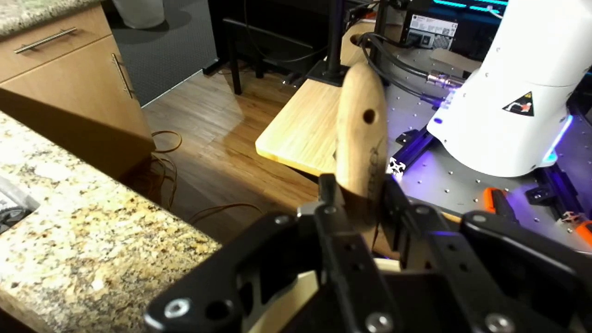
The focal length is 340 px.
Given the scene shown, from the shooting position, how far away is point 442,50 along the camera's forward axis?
2.563 ft

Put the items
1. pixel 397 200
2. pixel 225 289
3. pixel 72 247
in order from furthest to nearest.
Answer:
pixel 72 247
pixel 397 200
pixel 225 289

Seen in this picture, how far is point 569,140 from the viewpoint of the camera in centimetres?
57.6

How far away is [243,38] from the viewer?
2.00m

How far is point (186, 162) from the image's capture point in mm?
1774

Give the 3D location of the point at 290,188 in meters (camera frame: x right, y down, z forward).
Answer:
(-0.037, 0.105, 1.662)

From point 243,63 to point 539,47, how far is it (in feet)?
7.38

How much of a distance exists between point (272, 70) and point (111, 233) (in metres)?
2.04

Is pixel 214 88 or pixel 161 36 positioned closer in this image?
pixel 214 88

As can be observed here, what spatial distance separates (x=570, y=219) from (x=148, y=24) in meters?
3.02

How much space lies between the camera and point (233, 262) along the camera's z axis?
0.10 m

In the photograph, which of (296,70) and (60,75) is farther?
(296,70)

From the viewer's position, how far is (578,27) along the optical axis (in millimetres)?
355

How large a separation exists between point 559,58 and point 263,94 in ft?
6.29

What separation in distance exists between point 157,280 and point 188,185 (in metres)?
1.28

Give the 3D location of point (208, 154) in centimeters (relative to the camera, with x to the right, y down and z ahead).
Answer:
(-47.9, -6.9, 182.0)

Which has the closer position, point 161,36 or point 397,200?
point 397,200

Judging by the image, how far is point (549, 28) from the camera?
0.37 m

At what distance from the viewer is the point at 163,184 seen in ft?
5.47

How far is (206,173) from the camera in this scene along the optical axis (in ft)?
5.66

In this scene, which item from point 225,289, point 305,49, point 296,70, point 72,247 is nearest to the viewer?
point 225,289

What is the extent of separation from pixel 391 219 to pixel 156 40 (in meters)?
2.91

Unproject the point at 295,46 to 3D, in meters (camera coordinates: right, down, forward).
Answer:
(-0.012, -0.598, 1.687)
